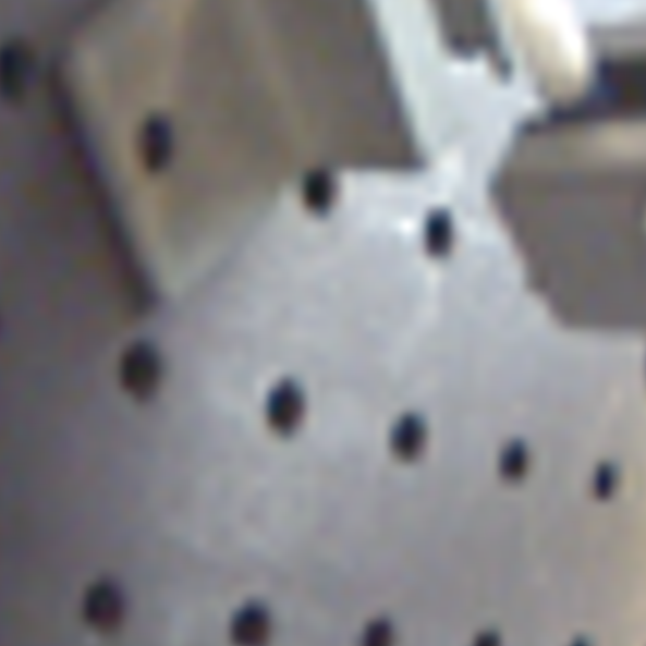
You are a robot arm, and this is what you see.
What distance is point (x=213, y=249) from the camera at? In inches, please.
Close to 6.5 inches.
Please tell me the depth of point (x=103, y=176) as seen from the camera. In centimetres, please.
Around 15.7 centimetres.
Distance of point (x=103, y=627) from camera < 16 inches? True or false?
true
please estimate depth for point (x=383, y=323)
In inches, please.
7.4 inches or so.
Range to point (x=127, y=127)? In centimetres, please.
I'd estimate 15.7 centimetres.
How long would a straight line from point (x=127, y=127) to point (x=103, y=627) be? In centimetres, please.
That's roughly 5.0 centimetres.
